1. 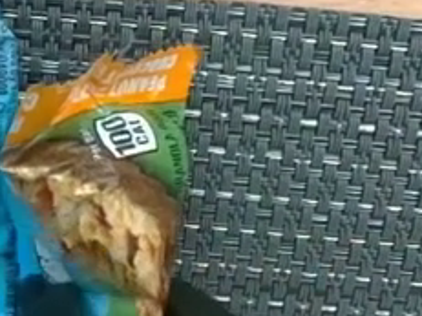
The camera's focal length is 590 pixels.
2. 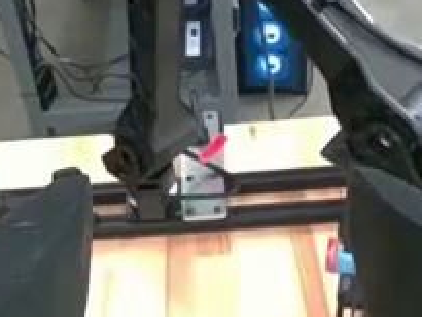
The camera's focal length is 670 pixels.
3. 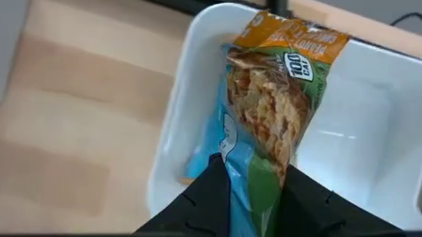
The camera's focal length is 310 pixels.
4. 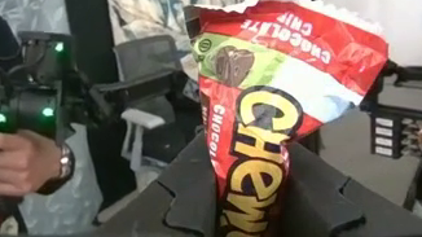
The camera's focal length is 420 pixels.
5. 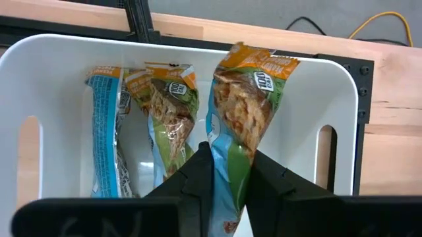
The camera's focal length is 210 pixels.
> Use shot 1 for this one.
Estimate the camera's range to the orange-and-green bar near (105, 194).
89 mm
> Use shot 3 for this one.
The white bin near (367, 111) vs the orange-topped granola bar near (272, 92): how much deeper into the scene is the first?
181 mm
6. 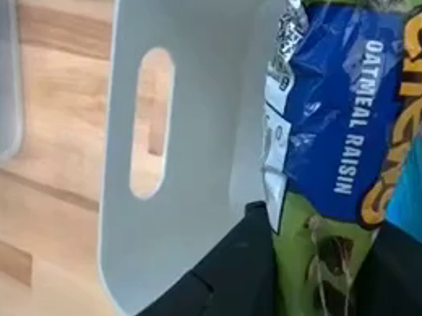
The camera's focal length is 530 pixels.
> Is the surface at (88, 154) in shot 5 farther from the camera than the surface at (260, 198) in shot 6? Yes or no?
no
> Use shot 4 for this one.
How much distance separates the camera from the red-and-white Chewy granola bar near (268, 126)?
80 mm
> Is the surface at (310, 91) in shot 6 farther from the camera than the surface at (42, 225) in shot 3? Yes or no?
no
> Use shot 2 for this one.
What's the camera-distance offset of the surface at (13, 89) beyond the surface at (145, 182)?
1745 mm
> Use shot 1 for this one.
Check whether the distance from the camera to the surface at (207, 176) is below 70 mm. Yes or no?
no
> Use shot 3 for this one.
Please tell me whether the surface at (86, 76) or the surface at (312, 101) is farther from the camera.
the surface at (86, 76)
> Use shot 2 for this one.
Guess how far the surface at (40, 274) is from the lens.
75 mm
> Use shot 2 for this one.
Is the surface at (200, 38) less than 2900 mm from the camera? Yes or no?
yes
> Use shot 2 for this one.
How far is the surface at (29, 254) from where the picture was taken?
75 mm
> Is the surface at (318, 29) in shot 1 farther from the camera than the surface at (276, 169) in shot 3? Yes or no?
yes
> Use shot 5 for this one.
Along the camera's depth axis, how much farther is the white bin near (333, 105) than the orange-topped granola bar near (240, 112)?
70 mm
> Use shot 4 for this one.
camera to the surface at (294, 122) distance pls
79 mm
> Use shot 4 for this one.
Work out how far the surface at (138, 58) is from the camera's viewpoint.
2583 mm
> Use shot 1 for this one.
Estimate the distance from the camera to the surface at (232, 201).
117 mm
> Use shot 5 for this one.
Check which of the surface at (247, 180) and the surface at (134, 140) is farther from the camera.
the surface at (134, 140)
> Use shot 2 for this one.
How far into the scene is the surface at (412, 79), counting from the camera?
449 mm
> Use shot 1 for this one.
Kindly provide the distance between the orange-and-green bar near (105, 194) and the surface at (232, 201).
35 mm
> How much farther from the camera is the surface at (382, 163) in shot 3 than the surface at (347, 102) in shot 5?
114 mm
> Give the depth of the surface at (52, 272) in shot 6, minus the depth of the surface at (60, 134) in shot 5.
195 mm
